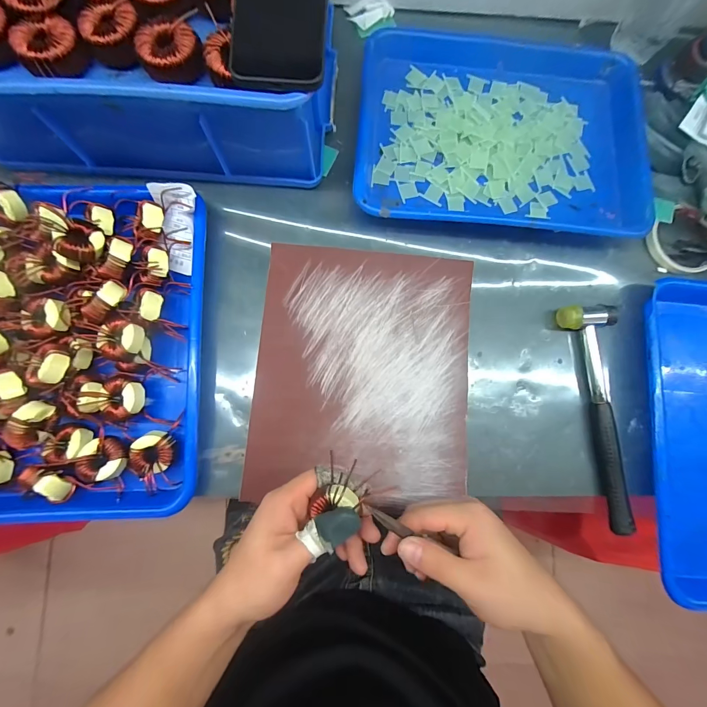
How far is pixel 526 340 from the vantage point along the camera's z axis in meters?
0.39

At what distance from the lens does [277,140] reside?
0.34 metres

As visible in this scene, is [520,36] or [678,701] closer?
[520,36]

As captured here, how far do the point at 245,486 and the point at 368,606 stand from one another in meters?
0.21

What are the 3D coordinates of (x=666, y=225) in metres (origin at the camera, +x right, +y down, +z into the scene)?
(0.369, -0.151, 0.401)

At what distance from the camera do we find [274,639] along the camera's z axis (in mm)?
343

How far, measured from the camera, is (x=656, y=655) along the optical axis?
104.3cm

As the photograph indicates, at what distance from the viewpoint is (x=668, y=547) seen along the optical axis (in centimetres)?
33.4

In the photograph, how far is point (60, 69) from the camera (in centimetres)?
27.7

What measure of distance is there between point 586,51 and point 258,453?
0.63 m

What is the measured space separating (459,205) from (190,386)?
352mm

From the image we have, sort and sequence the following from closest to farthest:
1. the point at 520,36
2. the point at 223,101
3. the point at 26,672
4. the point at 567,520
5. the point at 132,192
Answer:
the point at 223,101 → the point at 132,192 → the point at 520,36 → the point at 567,520 → the point at 26,672

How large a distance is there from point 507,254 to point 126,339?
408 mm

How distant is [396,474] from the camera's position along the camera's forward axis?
360 millimetres

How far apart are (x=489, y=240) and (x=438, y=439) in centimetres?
23.4

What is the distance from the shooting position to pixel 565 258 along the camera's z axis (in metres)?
0.40

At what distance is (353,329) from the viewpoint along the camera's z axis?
14.77 inches

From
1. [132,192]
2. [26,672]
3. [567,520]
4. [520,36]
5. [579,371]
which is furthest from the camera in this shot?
[26,672]

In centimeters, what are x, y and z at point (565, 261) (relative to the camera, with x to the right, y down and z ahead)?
(24.6, -10.7, 39.6)

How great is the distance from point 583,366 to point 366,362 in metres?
0.25

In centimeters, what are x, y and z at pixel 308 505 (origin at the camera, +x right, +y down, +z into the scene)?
(-3.7, 12.5, 28.2)

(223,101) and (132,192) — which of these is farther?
(132,192)

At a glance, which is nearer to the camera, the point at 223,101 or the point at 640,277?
the point at 223,101
